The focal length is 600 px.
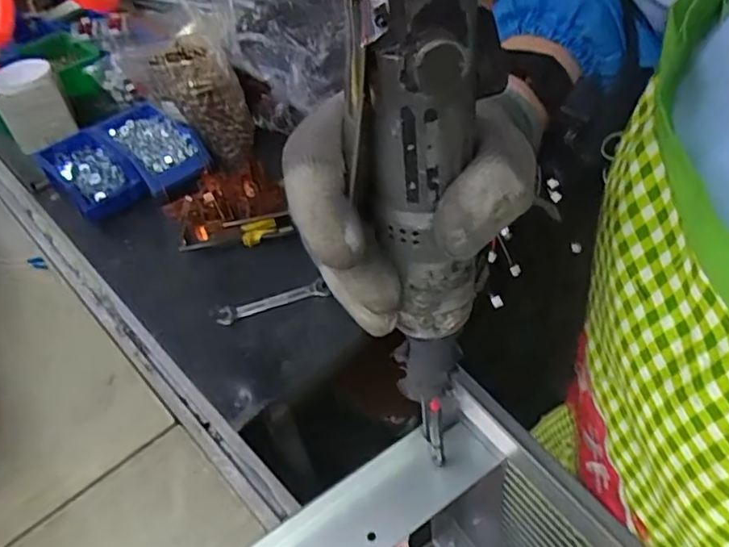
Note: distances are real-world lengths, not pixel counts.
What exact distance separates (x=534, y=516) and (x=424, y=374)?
11.9cm

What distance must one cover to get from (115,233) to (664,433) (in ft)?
2.860

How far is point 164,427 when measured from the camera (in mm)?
717

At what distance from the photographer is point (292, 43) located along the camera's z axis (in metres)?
1.120

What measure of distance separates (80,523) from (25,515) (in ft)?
0.214

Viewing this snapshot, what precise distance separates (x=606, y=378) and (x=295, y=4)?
3.737 feet

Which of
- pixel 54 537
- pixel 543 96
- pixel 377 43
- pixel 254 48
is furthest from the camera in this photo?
pixel 254 48

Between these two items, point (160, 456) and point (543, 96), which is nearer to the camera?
point (543, 96)

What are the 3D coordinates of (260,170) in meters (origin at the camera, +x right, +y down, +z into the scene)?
(-0.170, -0.168, 0.991)

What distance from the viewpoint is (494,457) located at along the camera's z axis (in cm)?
35.2

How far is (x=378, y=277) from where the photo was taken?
9.18 inches

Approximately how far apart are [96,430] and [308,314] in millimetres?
290

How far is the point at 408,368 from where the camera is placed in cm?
29.8

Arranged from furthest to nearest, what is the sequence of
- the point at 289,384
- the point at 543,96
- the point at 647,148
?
the point at 289,384, the point at 543,96, the point at 647,148

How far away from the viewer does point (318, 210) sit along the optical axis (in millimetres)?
210

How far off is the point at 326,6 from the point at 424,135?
3.658 ft

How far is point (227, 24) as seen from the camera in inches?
44.68

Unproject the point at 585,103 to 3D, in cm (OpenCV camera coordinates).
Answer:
(11.0, -8.4, 29.5)

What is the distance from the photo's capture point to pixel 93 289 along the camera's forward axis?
87.9 cm

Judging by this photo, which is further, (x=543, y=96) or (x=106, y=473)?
(x=106, y=473)

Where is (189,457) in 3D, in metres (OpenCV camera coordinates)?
(-0.193, 0.202, 0.673)

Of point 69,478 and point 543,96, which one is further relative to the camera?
point 69,478

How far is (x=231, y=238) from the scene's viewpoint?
0.901 m
